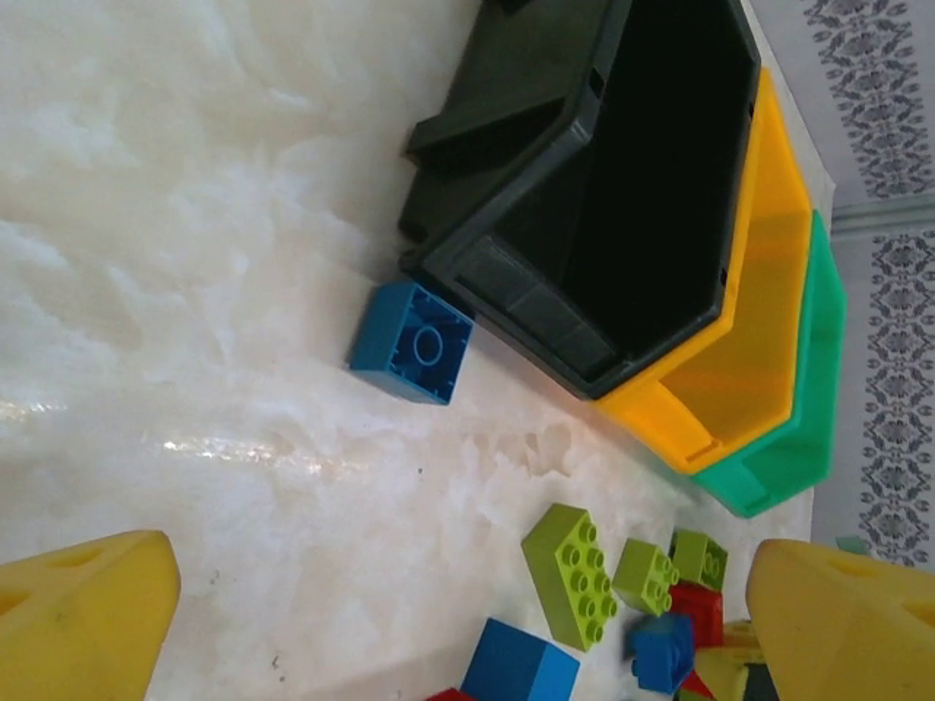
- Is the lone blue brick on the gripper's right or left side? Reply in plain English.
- From what I can see, left.
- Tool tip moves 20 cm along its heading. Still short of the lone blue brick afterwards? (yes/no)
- no
